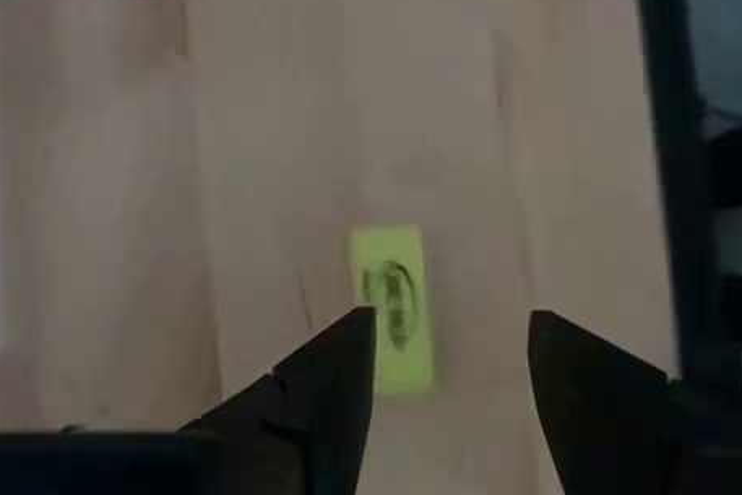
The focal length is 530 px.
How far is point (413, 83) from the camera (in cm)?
16.5
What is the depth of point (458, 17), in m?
0.169
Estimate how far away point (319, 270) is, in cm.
15.6
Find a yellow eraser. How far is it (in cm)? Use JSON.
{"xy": [390, 310], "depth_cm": 16.0}
